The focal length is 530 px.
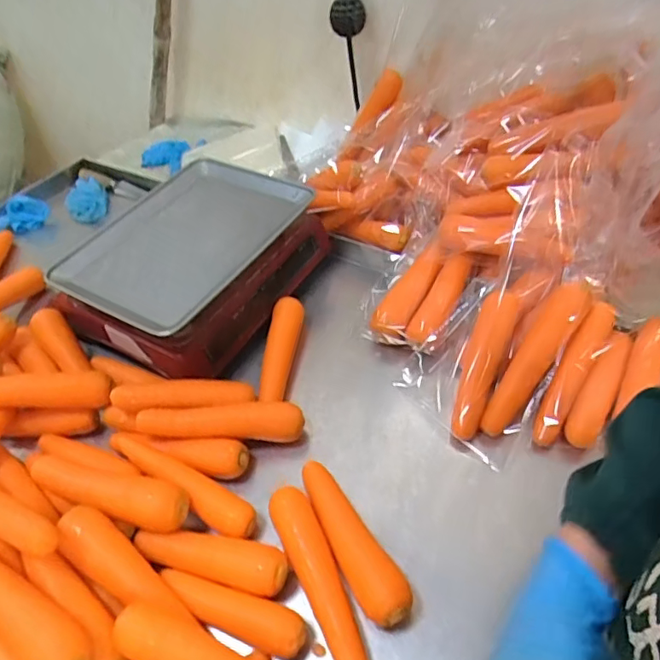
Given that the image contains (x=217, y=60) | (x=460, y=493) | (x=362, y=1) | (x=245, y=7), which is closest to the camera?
(x=460, y=493)

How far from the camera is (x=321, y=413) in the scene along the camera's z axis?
2.120ft

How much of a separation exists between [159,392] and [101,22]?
3.261 ft

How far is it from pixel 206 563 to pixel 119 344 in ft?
1.056

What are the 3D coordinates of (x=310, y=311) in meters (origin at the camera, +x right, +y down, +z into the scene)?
(-0.028, -0.027, 0.775)

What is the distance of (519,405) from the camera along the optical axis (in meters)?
0.587

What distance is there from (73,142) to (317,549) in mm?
1511

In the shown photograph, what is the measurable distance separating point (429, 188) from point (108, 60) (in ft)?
3.038

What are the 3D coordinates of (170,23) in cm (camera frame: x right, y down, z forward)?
(-32.4, -62.0, 106.6)

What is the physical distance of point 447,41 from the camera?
76.4 cm

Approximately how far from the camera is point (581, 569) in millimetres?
302

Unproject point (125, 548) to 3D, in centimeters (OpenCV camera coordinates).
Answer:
(-19.2, 20.5, 49.5)

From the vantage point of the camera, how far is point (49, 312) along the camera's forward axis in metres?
0.715

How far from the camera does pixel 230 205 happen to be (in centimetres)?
77.9

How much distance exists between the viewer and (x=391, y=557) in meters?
0.513

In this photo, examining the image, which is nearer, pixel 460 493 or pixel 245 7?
pixel 460 493

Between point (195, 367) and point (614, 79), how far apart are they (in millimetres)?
663

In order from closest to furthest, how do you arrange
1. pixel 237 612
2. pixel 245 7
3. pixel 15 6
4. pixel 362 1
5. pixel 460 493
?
pixel 237 612
pixel 460 493
pixel 362 1
pixel 245 7
pixel 15 6

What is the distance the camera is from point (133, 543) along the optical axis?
1.701 ft

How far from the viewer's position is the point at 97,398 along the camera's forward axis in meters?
0.627

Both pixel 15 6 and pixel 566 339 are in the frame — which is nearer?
pixel 566 339

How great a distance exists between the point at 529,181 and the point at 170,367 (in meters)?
0.515

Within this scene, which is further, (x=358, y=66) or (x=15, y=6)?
(x=15, y=6)
